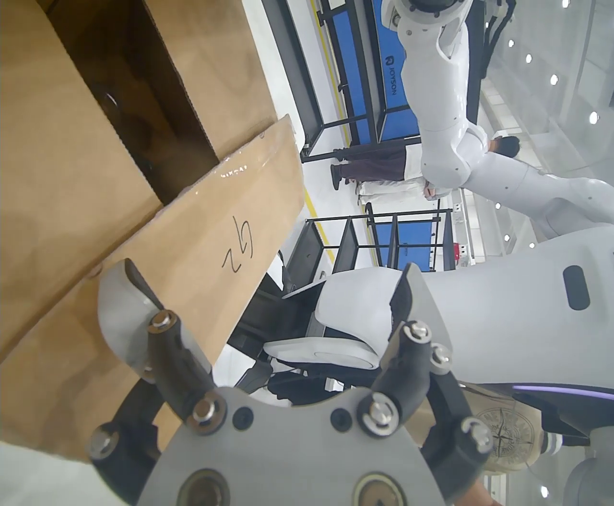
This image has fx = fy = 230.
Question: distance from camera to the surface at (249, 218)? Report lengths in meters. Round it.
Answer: 0.21 m

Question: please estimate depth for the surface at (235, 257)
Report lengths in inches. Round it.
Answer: 8 in

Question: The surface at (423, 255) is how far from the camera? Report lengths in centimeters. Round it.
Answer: 349 cm

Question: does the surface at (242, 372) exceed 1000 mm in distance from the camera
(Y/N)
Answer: N

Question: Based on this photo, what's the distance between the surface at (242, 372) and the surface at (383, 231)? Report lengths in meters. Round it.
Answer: 3.38 m

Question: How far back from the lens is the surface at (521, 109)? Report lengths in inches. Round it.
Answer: 146 in

